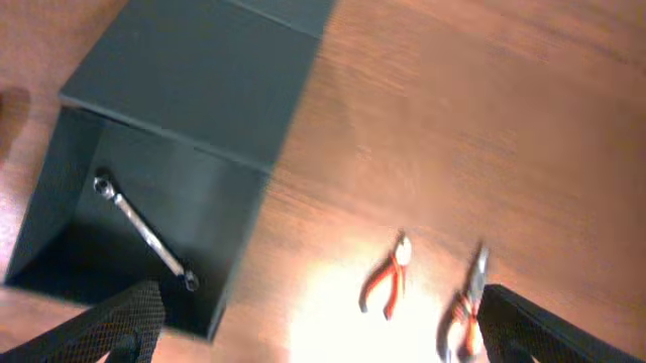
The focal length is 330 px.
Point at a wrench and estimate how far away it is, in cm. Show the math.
Pixel: (106, 190)
Edge pixels: (95, 176), (194, 289)
Size in the image = sqrt((194 - 95)**2 + (289 - 176)**2) = 150 px
Real size ~ 17.1 cm
Distance from the camera = focal length * real size / size in the image = 330 * 17.1 / 150 = 37.6 cm
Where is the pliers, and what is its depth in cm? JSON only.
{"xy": [394, 266], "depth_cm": 42.3}
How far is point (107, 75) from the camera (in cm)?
30.4
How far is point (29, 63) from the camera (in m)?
0.356
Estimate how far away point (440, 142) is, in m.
0.419
